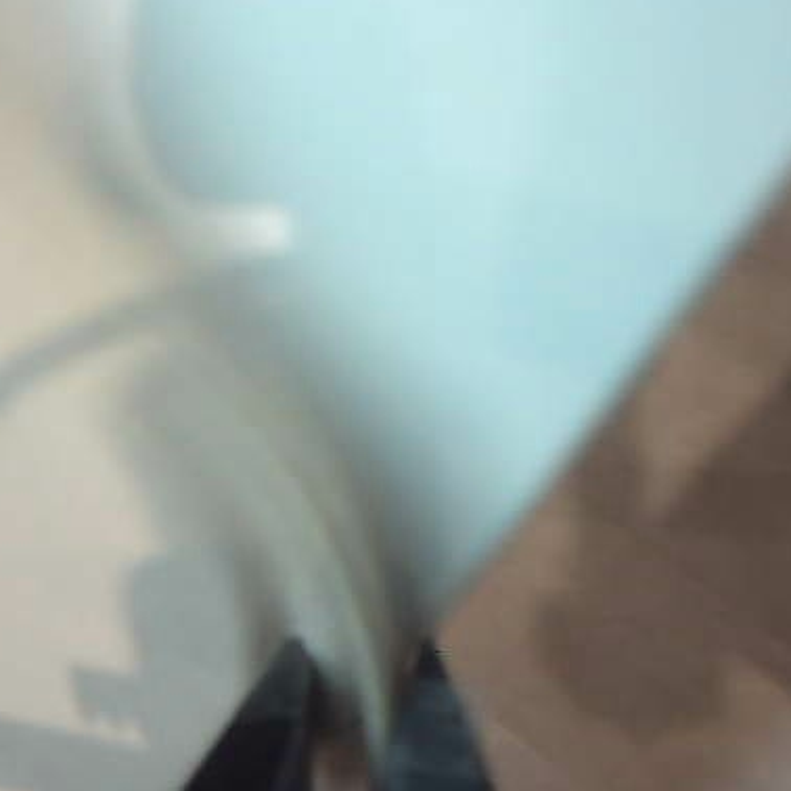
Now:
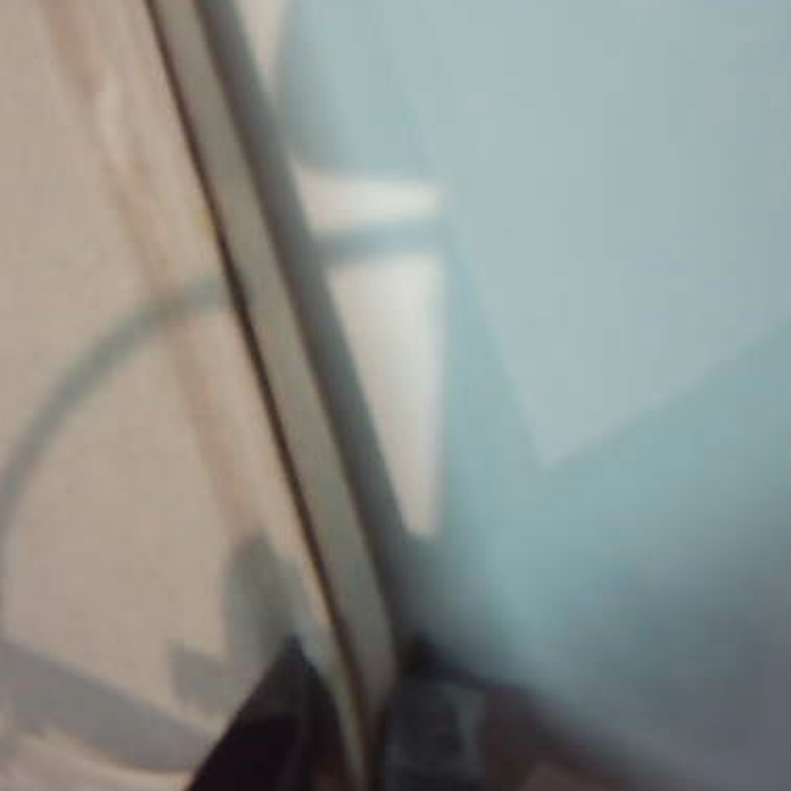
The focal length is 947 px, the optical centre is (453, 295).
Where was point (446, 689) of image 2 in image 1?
on the gripper
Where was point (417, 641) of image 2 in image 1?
on the gripper
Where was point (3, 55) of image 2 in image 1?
out of view
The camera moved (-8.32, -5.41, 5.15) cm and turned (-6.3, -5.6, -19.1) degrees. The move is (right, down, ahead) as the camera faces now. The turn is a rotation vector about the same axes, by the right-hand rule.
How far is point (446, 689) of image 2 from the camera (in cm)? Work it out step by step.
Same point in image 1: it moves with the camera, so can't triangulate
Estimated depth ~ 8.6 cm
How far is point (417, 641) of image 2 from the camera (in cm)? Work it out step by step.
Same point in image 1: it moves with the camera, so can't triangulate
Estimated depth ~ 9.8 cm
